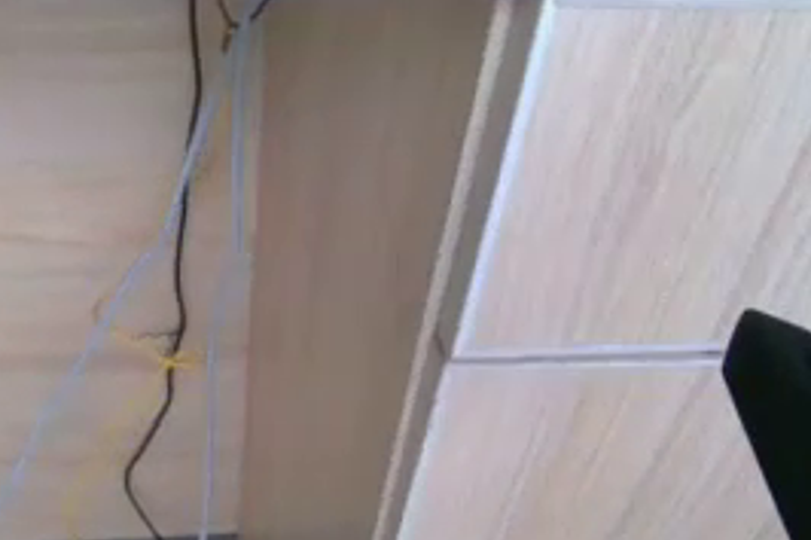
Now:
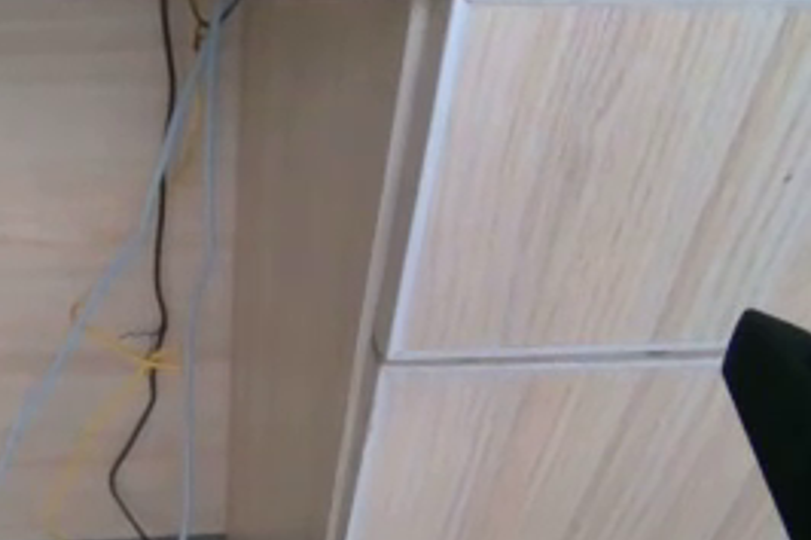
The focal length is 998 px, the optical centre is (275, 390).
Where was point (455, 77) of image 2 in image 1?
[541, 79]
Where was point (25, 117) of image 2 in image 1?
[53, 116]
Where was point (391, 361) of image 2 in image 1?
[456, 359]
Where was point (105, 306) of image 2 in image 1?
[126, 305]
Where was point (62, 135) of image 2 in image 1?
[88, 135]
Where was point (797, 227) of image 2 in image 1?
out of view
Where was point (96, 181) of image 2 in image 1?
[121, 180]
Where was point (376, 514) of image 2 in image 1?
[427, 511]
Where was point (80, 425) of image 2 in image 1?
[98, 424]
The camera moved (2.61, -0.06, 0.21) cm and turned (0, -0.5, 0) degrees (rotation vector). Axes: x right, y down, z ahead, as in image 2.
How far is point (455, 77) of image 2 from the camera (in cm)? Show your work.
In image 1: (541, 79)
Lens distortion: small
With the camera's turn undone = (541, 79) rotated by (0, 0.5, 0) degrees = (550, 78)
Parallax in x = 550 − 455 = 95 px
Pixels from centre = 550 − 275 = 275 px
Depth = (focal length × move right − pixels from centre × move ahead) / parallax = (998 × 2.61 − 275 × 0.21) / 95 = (2604.78 − 57.75) / 95 = 2547.03 / 95 = 26.8 cm
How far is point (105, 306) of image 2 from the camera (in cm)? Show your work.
In image 1: (126, 305)
Lens distortion: small
With the camera's turn undone = (126, 305) rotated by (0, 0.5, 0) degrees = (135, 305)
Parallax in x = 135 − 105 = 30 px
Pixels from centre = 135 − 275 = -140 px
Depth = (focal length × move right − pixels from centre × move ahead) / parallax = (998 × 2.61 − (-140) × 0.21) / 30 = (2604.78 − (-29.4)) / 30 = 2634.18 / 30 = 87.8 cm
